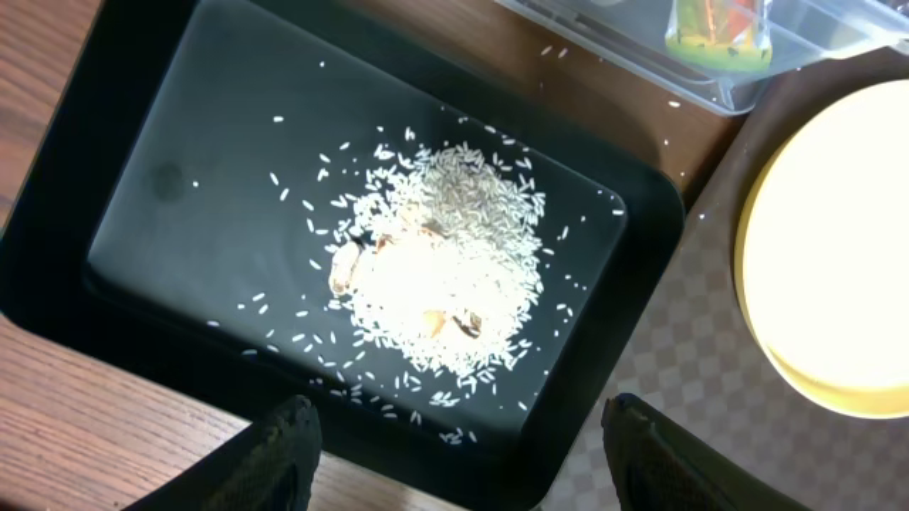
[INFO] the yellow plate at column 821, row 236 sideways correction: Right by 0.211 m.
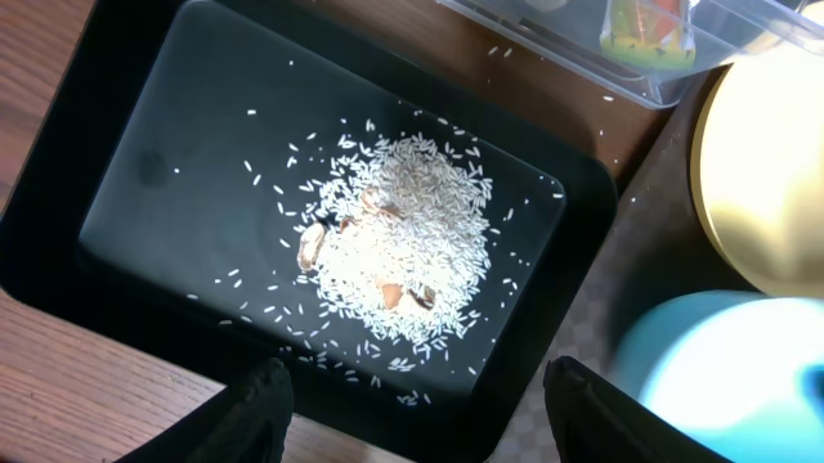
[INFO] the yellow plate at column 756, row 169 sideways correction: Right by 0.218 m.
